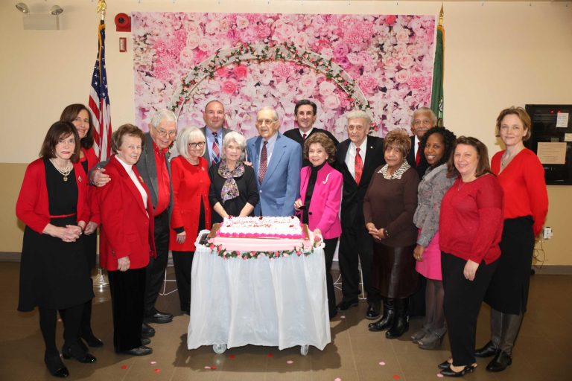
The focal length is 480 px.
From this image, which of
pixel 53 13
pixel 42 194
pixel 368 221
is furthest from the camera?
pixel 53 13

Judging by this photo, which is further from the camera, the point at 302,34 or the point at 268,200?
the point at 302,34

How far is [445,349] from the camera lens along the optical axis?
12.5ft

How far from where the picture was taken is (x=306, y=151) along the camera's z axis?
165 inches

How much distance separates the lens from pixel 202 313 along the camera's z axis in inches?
137

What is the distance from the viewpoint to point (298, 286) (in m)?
3.48

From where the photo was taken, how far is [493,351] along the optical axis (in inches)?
145

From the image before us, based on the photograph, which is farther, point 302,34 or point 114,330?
point 302,34

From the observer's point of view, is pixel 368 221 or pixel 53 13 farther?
pixel 53 13

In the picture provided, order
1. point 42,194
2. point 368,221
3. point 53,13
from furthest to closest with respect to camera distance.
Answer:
point 53,13
point 368,221
point 42,194

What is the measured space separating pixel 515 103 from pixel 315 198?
10.6ft

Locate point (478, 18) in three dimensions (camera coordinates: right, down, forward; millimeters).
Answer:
(2275, -2029, 5664)

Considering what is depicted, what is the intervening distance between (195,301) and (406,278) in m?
1.67

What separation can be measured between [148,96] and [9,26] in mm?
1875

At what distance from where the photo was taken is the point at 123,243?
3.29m

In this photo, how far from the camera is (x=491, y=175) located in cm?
312

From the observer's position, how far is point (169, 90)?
5.75 metres

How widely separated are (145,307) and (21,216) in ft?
4.93

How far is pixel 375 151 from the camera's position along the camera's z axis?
4.49 metres

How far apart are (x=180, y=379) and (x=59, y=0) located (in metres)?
4.72

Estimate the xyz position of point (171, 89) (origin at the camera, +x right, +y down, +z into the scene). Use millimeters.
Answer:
(-1370, -1209, 5742)

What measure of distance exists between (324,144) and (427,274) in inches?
52.6

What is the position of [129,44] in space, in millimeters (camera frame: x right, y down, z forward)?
(-1868, -1744, 5711)
